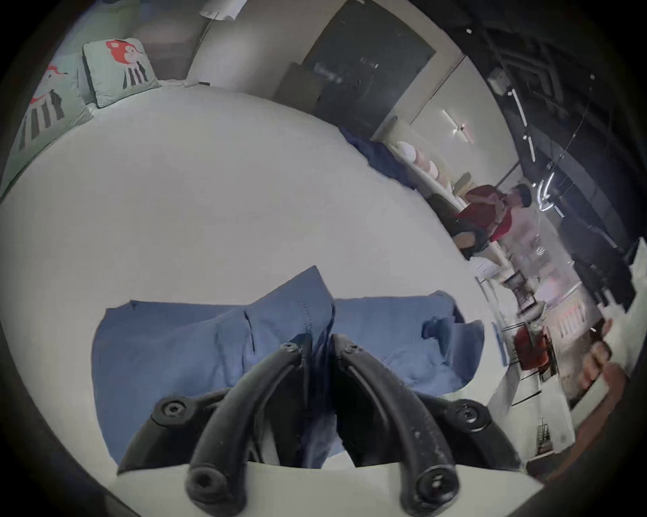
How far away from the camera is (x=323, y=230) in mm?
284

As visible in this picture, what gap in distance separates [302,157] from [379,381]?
47.7 centimetres

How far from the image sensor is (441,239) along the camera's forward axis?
1.959ft

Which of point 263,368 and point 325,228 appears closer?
point 263,368

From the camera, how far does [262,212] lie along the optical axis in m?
0.243

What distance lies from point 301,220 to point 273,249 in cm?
7.7

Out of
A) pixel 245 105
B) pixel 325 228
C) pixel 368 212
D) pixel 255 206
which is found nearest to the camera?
pixel 255 206

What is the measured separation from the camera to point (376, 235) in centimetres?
35.7

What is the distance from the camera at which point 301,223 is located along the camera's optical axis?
26.7 cm

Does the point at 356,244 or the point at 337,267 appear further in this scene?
the point at 356,244

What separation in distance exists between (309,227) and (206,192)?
0.505ft

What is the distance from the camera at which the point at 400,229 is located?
0.438 metres

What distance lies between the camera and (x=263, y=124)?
47.6 cm

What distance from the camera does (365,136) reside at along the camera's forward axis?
2.540 metres

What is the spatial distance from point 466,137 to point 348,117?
2400 mm

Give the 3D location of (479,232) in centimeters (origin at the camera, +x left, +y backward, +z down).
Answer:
(-116.3, -111.5, -20.2)

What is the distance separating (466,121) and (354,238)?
4.027m

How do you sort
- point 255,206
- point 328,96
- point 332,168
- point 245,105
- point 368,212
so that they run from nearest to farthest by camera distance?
point 255,206 → point 368,212 → point 332,168 → point 245,105 → point 328,96

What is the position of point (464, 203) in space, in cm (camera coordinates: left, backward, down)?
(-316.2, -345.7, -124.8)

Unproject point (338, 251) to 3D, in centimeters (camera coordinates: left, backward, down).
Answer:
(-2.0, -26.9, -1.1)

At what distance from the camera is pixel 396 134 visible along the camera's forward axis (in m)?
2.317

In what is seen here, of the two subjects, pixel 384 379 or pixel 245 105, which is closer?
pixel 384 379

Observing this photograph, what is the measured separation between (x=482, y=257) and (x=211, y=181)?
2244 millimetres
